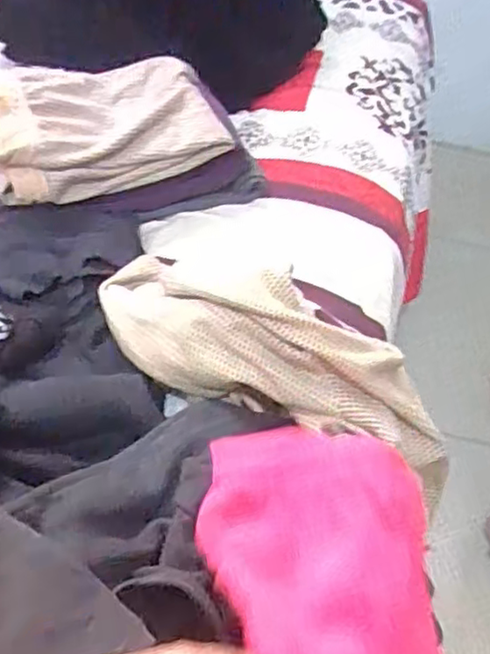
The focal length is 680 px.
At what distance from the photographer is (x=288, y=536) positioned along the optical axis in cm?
42.5

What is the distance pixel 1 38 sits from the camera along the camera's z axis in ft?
3.568

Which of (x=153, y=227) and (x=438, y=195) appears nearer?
(x=153, y=227)

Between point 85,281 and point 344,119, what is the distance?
51.3cm

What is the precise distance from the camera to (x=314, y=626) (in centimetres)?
39.5

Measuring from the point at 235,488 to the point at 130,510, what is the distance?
87 millimetres

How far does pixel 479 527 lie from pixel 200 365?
66.4 centimetres

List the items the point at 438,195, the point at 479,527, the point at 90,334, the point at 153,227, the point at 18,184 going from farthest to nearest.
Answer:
the point at 438,195 > the point at 479,527 > the point at 153,227 > the point at 18,184 > the point at 90,334

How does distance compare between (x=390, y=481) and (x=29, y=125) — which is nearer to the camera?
(x=390, y=481)

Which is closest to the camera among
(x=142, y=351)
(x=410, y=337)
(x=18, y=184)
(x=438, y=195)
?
(x=142, y=351)

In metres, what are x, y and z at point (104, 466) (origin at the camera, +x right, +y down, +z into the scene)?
(-0.101, 0.101, 0.500)

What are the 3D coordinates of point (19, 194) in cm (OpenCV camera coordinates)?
(-24.5, -14.5, 75.6)

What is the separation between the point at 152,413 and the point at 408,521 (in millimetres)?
217

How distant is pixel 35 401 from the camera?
0.514 meters

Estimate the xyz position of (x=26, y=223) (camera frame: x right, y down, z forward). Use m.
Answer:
(-0.241, -0.115, 0.768)

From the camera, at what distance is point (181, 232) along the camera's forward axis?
82.8 centimetres

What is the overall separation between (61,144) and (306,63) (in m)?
0.498

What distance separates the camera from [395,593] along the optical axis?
16.99 inches

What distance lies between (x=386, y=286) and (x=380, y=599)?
1.424ft

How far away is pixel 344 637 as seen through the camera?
401 mm

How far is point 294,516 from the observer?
17.12 inches

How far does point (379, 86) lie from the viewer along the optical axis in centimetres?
107.0
